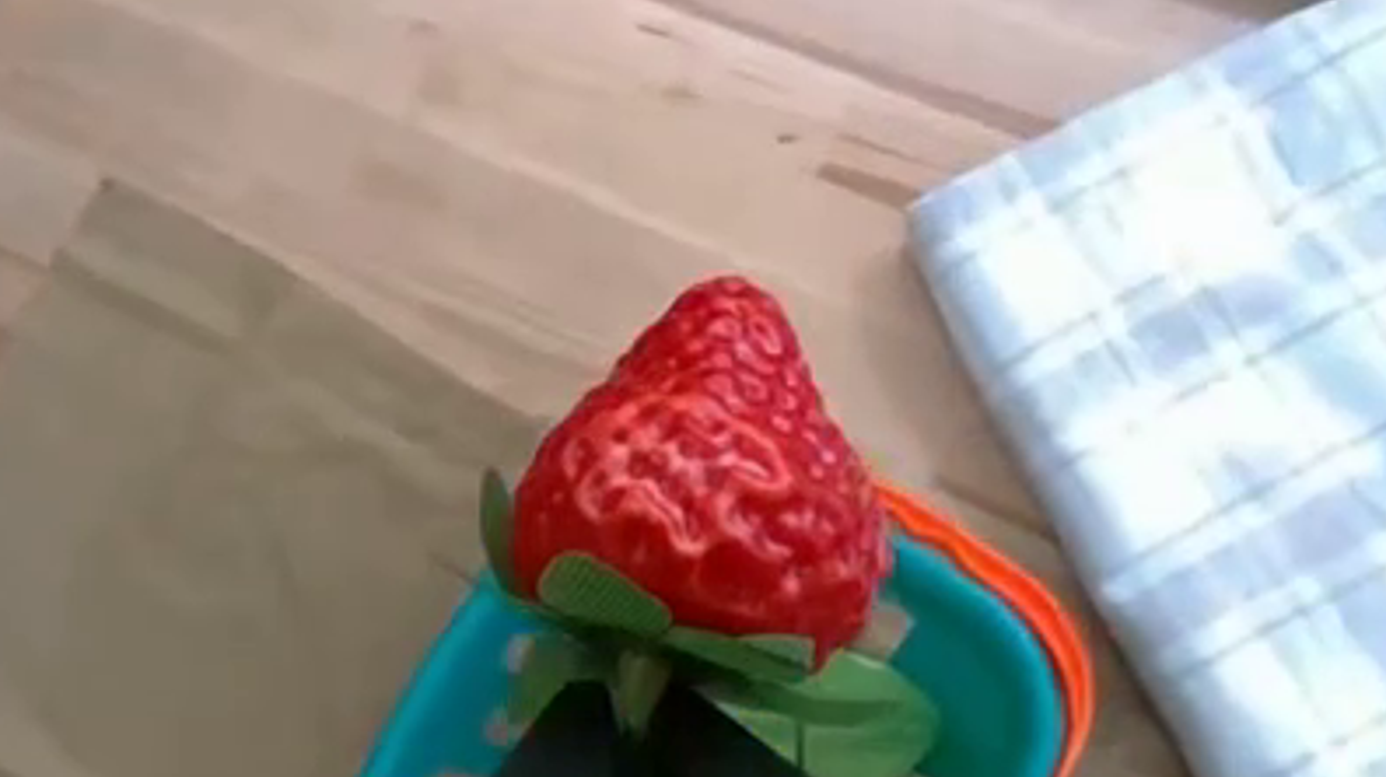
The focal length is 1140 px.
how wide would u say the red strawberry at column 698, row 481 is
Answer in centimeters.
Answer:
3.1 centimeters
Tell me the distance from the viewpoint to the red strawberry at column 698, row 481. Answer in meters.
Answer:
0.101 meters
